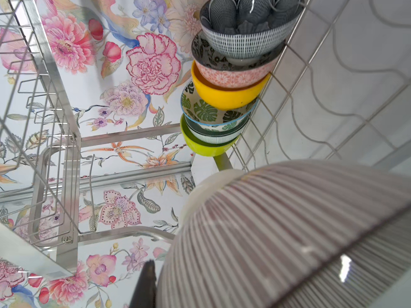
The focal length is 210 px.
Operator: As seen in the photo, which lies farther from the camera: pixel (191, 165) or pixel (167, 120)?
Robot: pixel (191, 165)
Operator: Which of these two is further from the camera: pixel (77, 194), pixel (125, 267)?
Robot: pixel (125, 267)
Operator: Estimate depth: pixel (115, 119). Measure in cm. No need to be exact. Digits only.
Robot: 57
